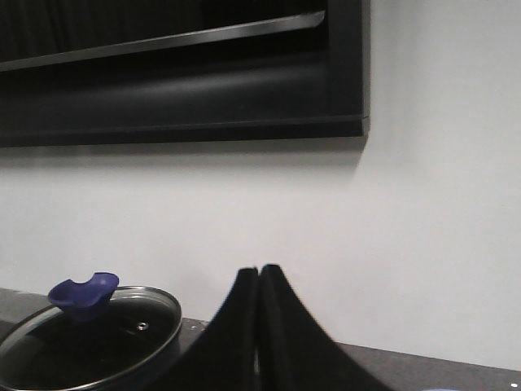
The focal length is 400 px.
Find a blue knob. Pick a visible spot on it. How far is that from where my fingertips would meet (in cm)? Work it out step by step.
Where the fingertips would meet: at (268, 296), depth ≈ 11.7 cm
Blue knob: at (84, 300), depth ≈ 36.9 cm
Ahead = object depth - fingertip depth = 36.9 - 11.7 = 25.2 cm
Right of the fingertips ≈ -16.2 cm
Down from the fingertips ≈ 7.3 cm
Straight-line distance = √(ahead² + right² + down²) = √(25.2² + (-16.2)² + 7.3²) = 30.8 cm
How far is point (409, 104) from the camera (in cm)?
47.3
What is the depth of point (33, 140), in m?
0.618
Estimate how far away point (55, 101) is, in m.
0.601
